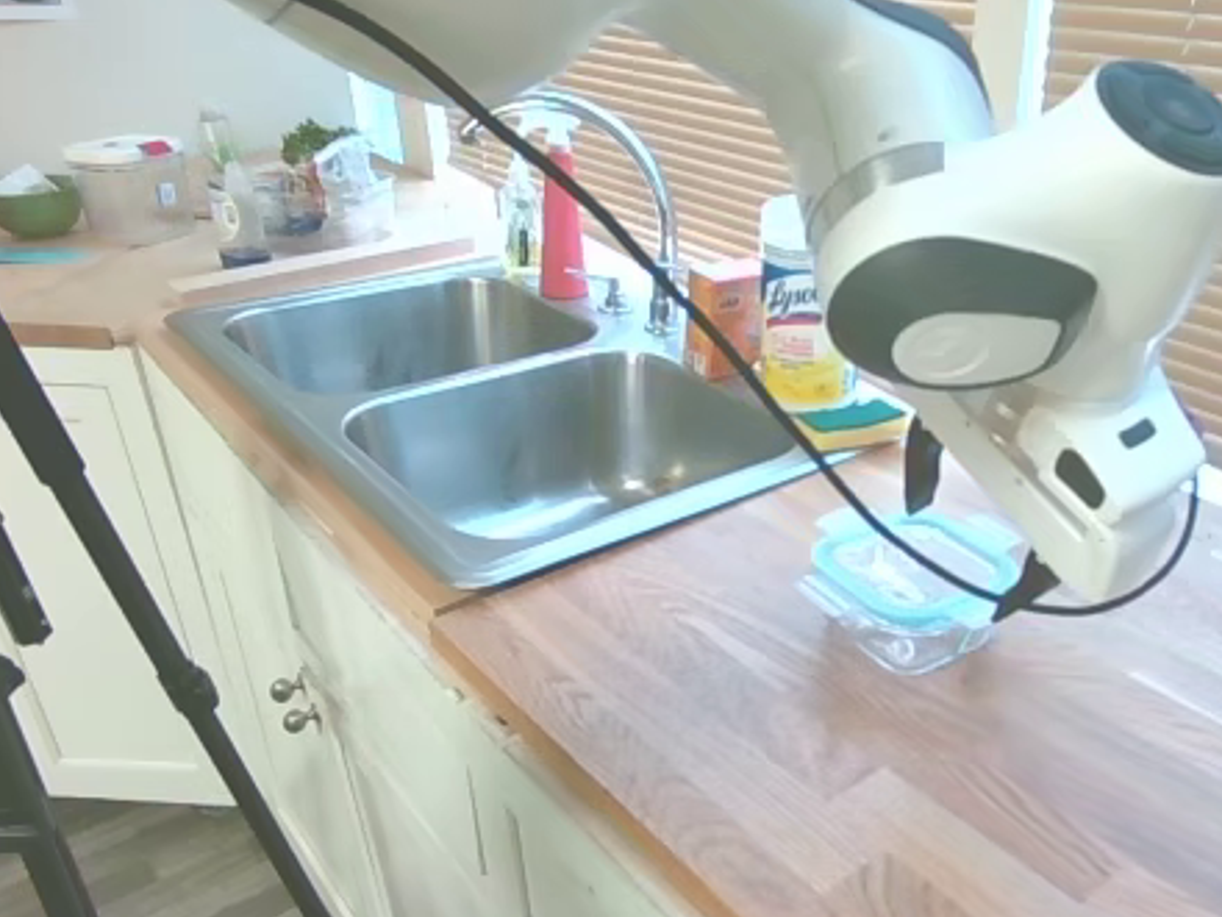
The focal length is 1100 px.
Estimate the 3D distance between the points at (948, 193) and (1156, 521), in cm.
20.9
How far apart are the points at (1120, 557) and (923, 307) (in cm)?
18.9
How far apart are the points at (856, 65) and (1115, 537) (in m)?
0.251
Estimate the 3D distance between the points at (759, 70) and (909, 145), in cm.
7.7
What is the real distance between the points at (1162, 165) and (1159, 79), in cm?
4.5
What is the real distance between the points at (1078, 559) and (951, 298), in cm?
21.0
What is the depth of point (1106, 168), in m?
0.419
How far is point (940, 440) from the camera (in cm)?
66.4
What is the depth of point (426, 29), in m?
0.303
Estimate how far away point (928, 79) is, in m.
0.470
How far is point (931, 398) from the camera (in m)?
0.639
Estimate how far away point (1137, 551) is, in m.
0.543
